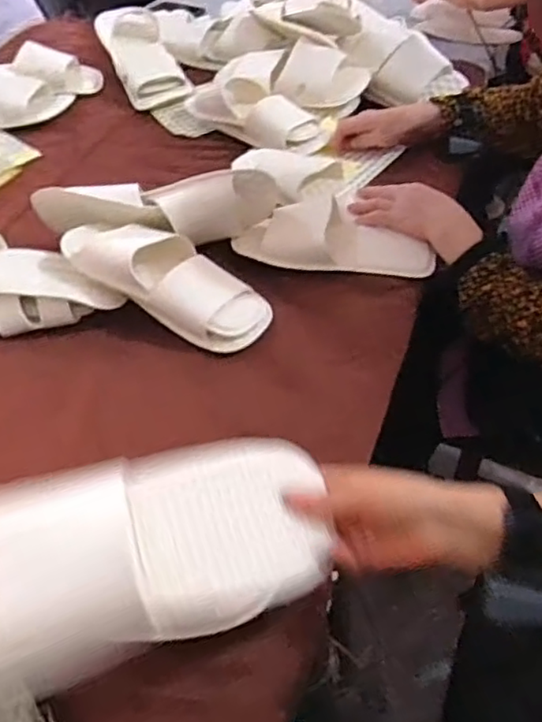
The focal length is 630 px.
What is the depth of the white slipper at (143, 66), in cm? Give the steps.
Opposite edges: (118, 9), (167, 106)
Actual size parallel to the image plane ≈ 20.2 cm
Size in the image = sqrt((167 - 118)^2 + (106 - 9)^2) = 109 px
Depth = focal length * actual size / size in the image = 630 * 20.2 / 109 = 116.8 cm
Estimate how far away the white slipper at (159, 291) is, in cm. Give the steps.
Opposite edges: (72, 228), (253, 343)
Actual size parallel to the image plane ≈ 25.8 cm
Size in the image = sqrt((253 - 72)^2 + (343 - 228)^2) = 214 px
Depth = focal length * actual size / size in the image = 630 * 25.8 / 214 = 76.0 cm
